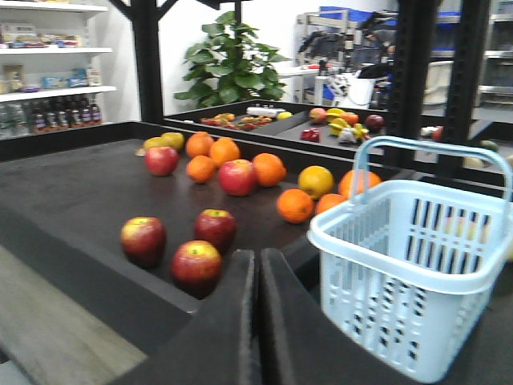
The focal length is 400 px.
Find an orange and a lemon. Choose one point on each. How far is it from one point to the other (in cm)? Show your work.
Orange: at (294, 204), depth ~ 82.1 cm
Lemon: at (316, 180), depth ~ 95.1 cm
Gap across the image ~ 8.1 cm
Depth gap = 95.1 - 82.1 = 13.0 cm
Straight-line distance = sqrt(gap across the image**2 + depth gap**2) = sqrt(8.1**2 + 13.0**2) = 15.3 cm
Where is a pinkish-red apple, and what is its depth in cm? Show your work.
Pixel: (143, 233)
Edge pixels: (121, 242), (165, 242)
Size in pixels = 165 - 121 = 44 px
Real size ~ 7.1 cm
Depth = focal length * real size / size in pixels = 400 * 7.1 / 44 = 64.5 cm
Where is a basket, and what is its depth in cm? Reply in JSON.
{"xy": [415, 252], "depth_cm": 65.7}
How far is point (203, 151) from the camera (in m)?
1.309
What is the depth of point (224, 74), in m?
2.963
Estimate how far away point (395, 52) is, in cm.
95.3
